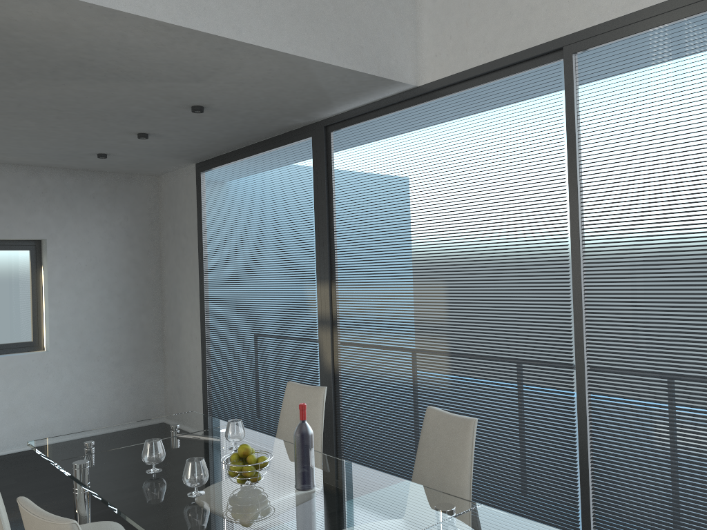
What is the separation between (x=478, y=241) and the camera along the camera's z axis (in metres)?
3.44

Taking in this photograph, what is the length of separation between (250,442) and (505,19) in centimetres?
258

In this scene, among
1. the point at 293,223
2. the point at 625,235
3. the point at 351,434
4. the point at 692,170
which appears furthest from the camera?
the point at 293,223

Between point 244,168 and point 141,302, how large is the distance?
2.16 meters

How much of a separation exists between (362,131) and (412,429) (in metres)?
2.02

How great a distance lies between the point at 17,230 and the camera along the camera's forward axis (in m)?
5.80

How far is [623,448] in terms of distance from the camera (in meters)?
2.84

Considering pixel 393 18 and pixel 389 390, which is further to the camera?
pixel 389 390

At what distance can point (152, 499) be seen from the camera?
7.55 feet

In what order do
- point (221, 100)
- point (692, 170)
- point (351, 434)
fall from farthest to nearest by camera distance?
1. point (351, 434)
2. point (221, 100)
3. point (692, 170)

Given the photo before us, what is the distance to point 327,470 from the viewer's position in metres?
2.57

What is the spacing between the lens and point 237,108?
4.12m

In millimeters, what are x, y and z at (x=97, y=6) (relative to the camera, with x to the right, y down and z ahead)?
(-1061, -1070, 2533)

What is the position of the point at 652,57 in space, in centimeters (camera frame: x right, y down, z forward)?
(133, -92, 271)

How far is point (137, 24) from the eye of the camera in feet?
8.94

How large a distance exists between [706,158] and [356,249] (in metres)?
2.28

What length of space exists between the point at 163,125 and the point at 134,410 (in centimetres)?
335

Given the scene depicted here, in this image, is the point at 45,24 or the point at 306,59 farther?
the point at 306,59

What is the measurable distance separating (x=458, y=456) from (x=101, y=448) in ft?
5.81

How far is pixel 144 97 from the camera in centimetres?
382

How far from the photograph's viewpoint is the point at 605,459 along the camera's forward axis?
9.53 ft

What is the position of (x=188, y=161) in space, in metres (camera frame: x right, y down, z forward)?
(-1.60, -1.00, 5.94)

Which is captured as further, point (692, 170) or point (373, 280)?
point (373, 280)
